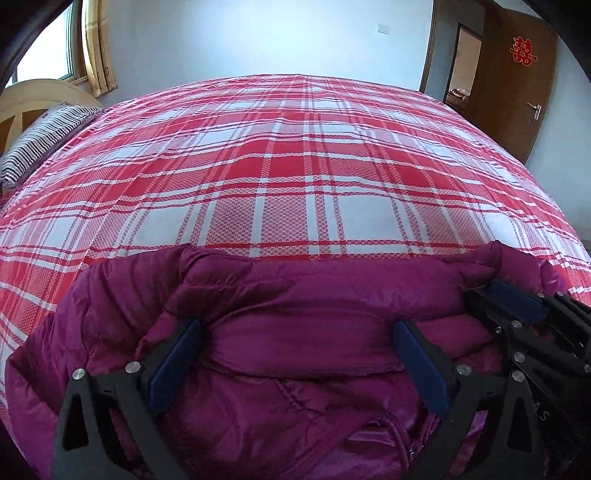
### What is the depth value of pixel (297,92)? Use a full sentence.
Relative to the camera, pixel (297,92) sits at a depth of 439mm.

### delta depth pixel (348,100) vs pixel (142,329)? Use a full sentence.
Seen from the camera, pixel (348,100) lies further off than pixel (142,329) by about 317mm.

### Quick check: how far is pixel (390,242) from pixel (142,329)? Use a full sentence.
The Euclidean distance from pixel (390,242) to pixel (142,329) measures 159mm.

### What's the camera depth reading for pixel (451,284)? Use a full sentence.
Along the camera's viewing axis, pixel (451,284) is 114mm out.

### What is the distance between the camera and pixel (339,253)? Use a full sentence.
From the viewpoint of this photo, pixel (339,253) is 140mm away.

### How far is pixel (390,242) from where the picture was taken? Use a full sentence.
From the lens, pixel (390,242) is about 146mm away.

